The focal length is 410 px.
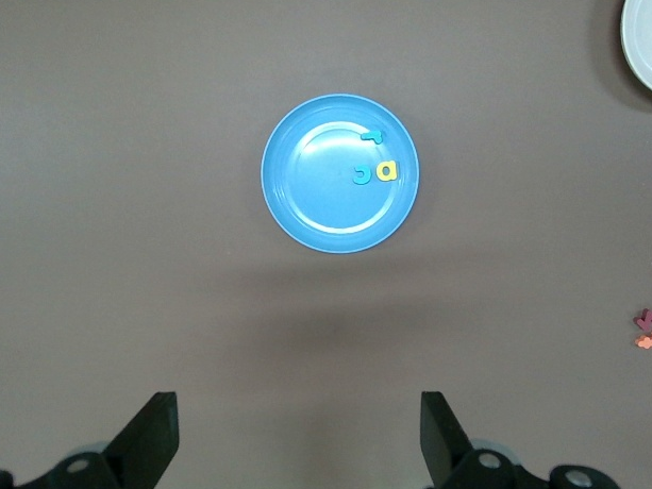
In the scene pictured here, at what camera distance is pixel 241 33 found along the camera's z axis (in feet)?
1.682

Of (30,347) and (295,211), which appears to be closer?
(295,211)

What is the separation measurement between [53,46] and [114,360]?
434 mm

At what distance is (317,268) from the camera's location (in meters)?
0.562

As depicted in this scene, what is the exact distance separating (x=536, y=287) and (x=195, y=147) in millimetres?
493

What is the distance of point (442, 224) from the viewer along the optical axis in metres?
0.545

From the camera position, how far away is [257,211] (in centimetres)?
55.2

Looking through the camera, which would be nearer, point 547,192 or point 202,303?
point 547,192

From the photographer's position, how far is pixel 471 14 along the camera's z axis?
49.7cm

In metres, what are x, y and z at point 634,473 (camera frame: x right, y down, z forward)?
(0.450, 0.335, 0.598)

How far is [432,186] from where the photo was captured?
536mm

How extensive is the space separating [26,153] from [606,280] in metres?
0.800

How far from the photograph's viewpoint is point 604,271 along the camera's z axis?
0.546 m

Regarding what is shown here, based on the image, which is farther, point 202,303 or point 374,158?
point 202,303

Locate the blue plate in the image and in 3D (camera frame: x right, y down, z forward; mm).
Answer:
(318, 202), at (-10, -55, 542)

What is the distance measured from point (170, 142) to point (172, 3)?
0.170 metres

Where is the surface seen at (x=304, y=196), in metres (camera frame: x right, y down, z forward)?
(-0.028, -0.063, 0.541)

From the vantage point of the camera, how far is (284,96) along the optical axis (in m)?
0.524
